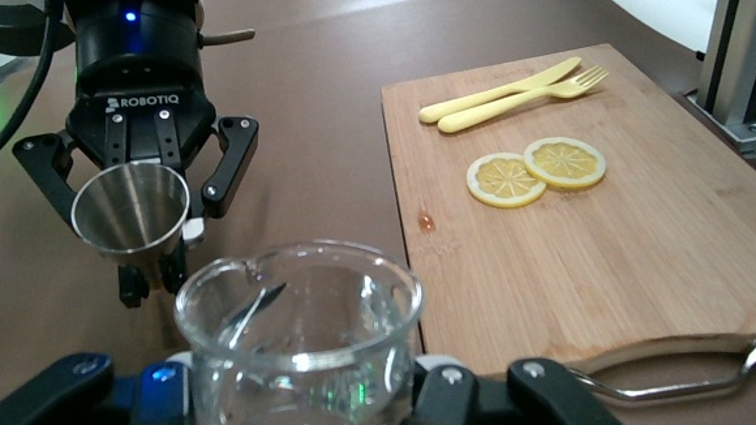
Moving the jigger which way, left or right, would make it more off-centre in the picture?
left
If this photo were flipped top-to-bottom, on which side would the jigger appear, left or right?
left
